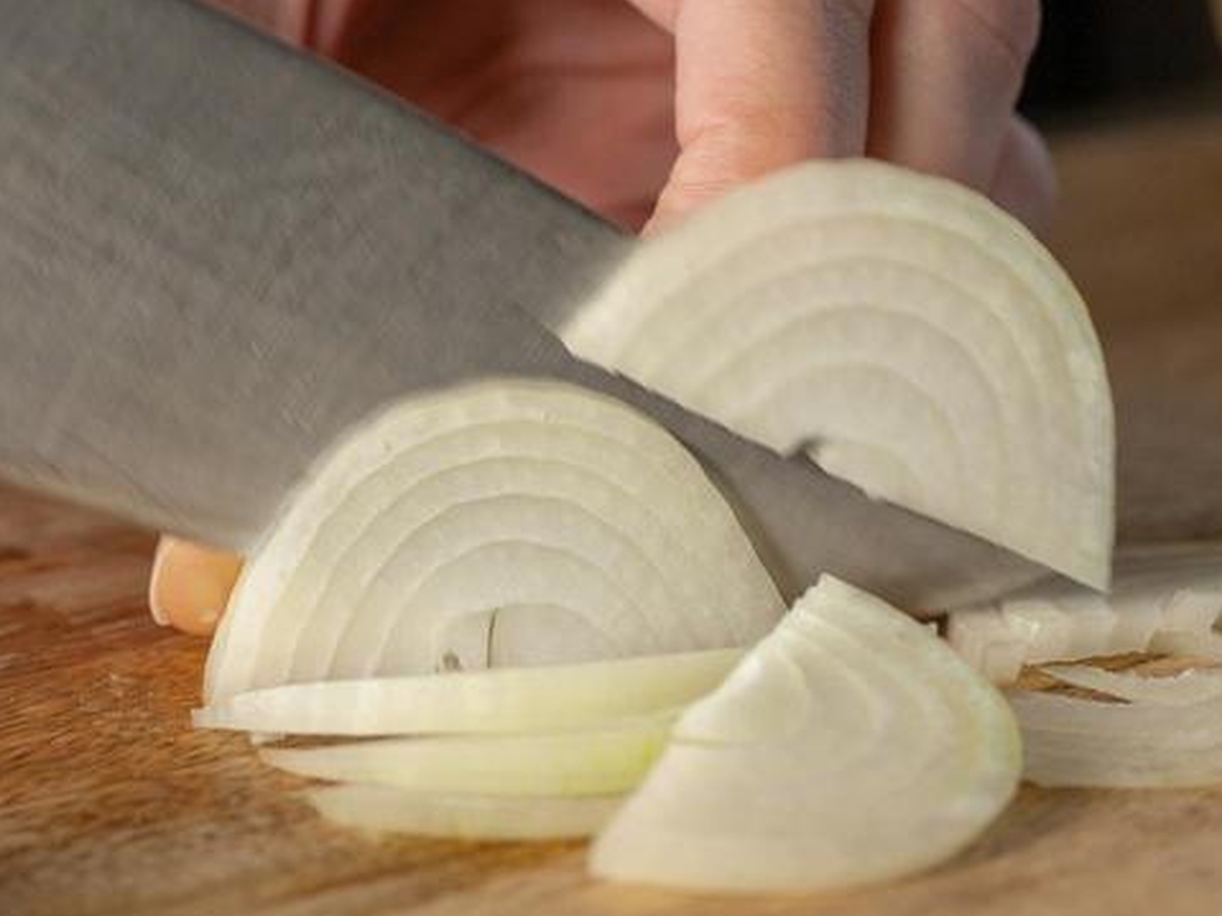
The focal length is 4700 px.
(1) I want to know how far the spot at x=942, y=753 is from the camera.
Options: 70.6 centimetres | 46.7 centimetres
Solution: 46.7 centimetres
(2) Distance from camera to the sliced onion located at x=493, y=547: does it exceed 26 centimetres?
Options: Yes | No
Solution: Yes
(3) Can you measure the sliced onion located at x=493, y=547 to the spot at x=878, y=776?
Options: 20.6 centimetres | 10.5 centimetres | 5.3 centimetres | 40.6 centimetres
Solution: 5.3 centimetres
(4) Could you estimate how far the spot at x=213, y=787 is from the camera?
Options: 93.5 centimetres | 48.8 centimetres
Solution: 48.8 centimetres
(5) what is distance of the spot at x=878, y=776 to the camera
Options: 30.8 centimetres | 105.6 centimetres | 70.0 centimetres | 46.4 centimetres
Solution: 46.4 centimetres
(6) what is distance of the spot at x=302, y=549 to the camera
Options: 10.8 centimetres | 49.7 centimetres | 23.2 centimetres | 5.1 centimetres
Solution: 49.7 centimetres
